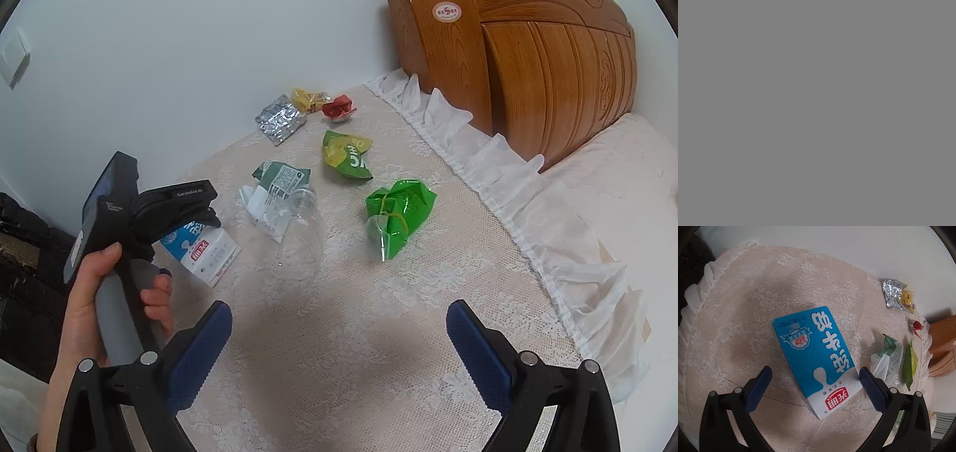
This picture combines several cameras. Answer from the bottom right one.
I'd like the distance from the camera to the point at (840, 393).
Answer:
95 millimeters
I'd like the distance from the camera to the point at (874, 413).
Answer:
139 millimeters
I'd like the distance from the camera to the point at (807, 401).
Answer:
85 millimeters
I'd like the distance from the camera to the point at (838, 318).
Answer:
158 millimeters
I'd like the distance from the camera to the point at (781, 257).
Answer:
162 millimeters
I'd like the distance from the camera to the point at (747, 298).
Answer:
135 millimeters
